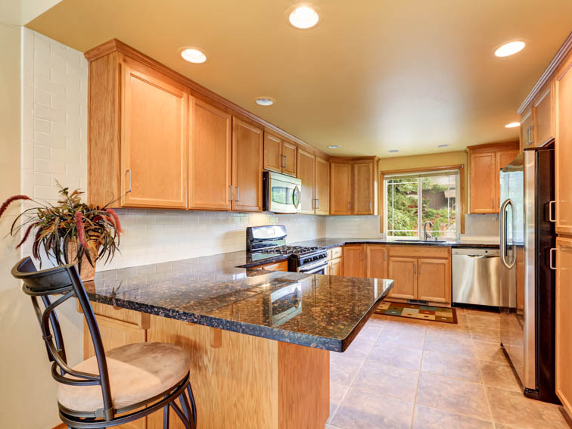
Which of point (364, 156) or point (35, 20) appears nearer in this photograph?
point (35, 20)

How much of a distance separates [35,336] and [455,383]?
274cm

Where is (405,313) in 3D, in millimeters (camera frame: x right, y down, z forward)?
(1554, 1280, 3841)

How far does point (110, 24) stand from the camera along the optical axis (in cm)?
160

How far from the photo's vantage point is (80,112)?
1.88 meters

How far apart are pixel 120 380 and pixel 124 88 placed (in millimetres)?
1549

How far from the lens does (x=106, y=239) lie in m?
1.64

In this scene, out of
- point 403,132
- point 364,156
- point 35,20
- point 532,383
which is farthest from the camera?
point 364,156

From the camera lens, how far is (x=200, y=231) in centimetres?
273

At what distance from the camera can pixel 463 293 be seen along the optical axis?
12.9ft

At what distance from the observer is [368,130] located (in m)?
3.39

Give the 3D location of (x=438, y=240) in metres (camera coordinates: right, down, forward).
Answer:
(2.38, 0.40, 4.61)

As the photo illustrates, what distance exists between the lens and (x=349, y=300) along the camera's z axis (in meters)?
1.17

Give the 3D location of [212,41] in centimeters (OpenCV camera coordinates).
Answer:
(-42, -99, 174)

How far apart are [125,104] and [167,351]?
140 cm

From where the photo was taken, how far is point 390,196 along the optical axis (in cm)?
506

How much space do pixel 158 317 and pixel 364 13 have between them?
5.99 ft

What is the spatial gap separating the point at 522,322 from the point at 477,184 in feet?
8.35

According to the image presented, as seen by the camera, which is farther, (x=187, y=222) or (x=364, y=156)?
(x=364, y=156)

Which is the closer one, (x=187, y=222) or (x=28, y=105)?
(x=28, y=105)

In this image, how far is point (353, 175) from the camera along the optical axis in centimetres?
480

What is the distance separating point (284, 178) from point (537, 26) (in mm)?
2344

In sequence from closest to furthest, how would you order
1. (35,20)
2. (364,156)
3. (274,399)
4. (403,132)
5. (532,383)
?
(274,399)
(35,20)
(532,383)
(403,132)
(364,156)
